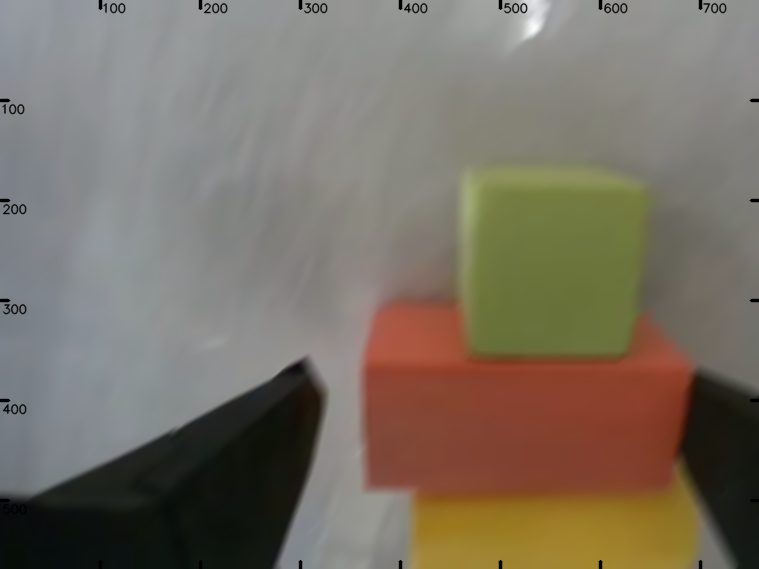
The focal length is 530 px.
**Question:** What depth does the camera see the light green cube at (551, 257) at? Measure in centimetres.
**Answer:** Approximately 8.7 centimetres.

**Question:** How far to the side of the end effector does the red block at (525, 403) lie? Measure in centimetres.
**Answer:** Right by 0.4 centimetres.

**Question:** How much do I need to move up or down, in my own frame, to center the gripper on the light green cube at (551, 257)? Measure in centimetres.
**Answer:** Up by 3.2 centimetres.

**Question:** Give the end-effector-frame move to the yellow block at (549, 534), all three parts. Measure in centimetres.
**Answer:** Right by 0.9 centimetres, then down by 2.1 centimetres, then back by 1.8 centimetres.

